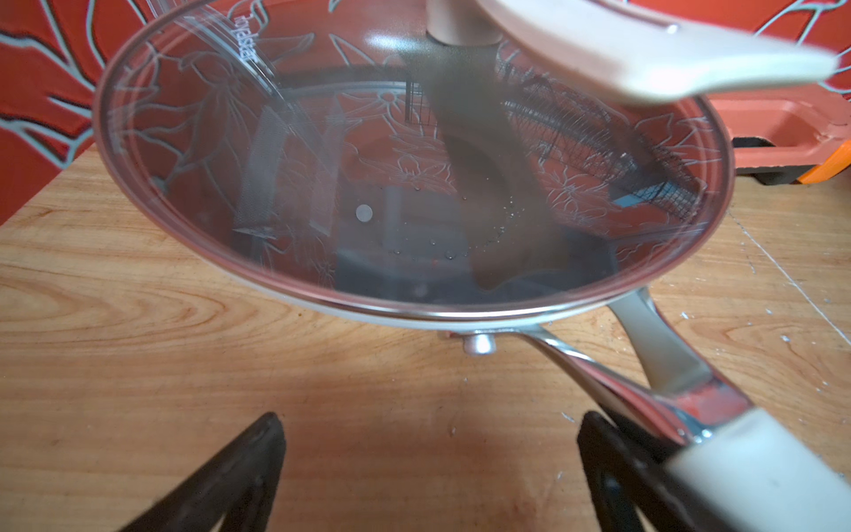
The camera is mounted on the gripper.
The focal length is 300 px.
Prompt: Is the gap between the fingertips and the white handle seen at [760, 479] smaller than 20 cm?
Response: Yes

